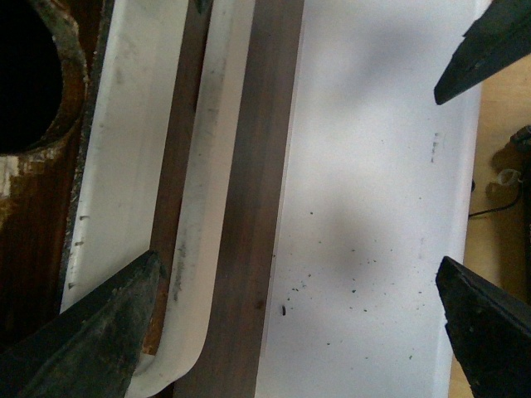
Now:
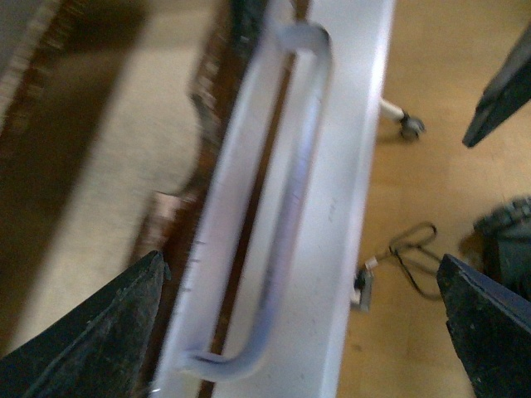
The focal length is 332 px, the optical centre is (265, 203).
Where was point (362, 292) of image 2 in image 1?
hidden
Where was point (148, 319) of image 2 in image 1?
on the gripper
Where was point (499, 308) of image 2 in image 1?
on the gripper
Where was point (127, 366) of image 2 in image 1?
on the gripper
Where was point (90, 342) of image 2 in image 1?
on the gripper
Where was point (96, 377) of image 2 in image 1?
on the gripper
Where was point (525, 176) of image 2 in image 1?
out of view
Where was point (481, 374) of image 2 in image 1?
on the gripper
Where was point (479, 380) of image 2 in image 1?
on the gripper
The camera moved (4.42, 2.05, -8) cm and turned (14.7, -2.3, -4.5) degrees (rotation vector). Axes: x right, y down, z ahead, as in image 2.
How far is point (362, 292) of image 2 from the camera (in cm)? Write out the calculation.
Match in image 1: hidden, so can't triangulate
Estimated depth ≈ 94.7 cm
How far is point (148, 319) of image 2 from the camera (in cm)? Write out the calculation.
Match in image 1: it moves with the camera, so can't triangulate
Estimated depth ≈ 8.9 cm
